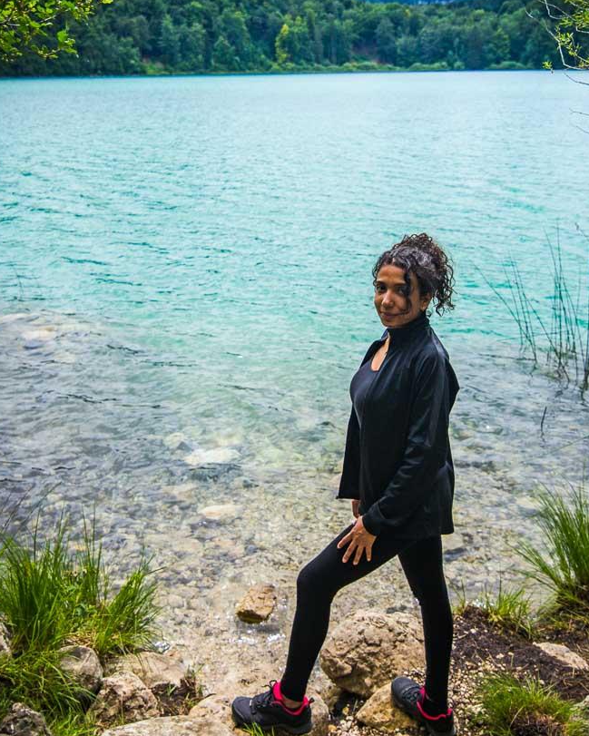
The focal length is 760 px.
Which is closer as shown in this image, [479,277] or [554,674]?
[554,674]

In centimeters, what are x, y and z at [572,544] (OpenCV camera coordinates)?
(175, 111, 473)

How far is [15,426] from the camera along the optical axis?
846cm

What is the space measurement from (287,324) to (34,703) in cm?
1002

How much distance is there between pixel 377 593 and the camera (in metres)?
5.50

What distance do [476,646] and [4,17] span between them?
4.08 m

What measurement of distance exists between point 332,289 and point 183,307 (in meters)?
3.04

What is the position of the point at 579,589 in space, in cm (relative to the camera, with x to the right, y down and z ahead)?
(179, 139, 470)

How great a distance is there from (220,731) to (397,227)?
1780 cm

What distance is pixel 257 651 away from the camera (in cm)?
489

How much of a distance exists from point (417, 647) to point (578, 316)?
10.0 metres

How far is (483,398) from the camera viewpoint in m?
9.39

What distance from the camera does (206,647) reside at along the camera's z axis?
4.88 metres

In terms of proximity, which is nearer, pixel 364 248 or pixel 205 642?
pixel 205 642

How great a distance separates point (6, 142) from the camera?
124 feet

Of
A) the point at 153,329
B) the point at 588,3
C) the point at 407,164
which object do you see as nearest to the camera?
the point at 588,3

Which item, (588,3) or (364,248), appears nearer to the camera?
(588,3)

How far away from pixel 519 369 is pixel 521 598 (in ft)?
18.7

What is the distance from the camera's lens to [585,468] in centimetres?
740

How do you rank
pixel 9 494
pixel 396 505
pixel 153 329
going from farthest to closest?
pixel 153 329, pixel 9 494, pixel 396 505

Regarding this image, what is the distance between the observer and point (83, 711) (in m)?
3.52

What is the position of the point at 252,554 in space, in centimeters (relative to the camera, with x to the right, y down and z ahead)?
(-33, 148, 601)

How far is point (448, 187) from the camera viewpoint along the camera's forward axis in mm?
25571
